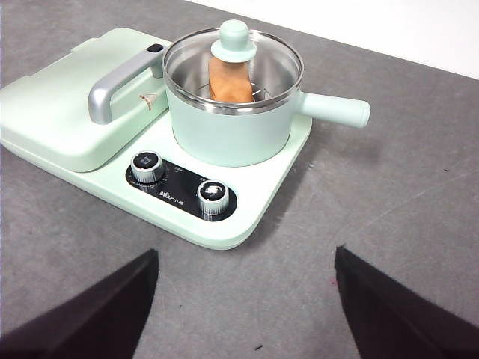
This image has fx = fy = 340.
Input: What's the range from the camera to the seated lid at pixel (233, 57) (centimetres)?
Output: The range from the camera to the seated lid at pixel (233, 57) is 35.6 centimeters.
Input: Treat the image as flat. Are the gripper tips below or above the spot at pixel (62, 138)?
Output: The gripper tips appear below the spot at pixel (62, 138) in the image.
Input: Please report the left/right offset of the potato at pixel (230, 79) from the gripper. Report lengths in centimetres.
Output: I need to move sideways to line up with the potato at pixel (230, 79), and the move is 1.7 centimeters to the left.
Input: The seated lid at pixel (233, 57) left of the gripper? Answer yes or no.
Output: Yes
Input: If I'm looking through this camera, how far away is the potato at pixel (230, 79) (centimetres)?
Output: From the viewpoint of this photo, the potato at pixel (230, 79) is 37.4 centimeters away.
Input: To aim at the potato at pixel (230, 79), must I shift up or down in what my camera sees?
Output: Pointing the TCP at the potato at pixel (230, 79) means moving it in the image up.
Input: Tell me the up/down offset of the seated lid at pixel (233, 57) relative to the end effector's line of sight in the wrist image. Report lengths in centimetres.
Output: The TCP, moving up or down in the tool frame to center on the seated lid at pixel (233, 57), needs to go 6.2 centimeters up.
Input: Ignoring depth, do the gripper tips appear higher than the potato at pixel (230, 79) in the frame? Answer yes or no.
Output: No.
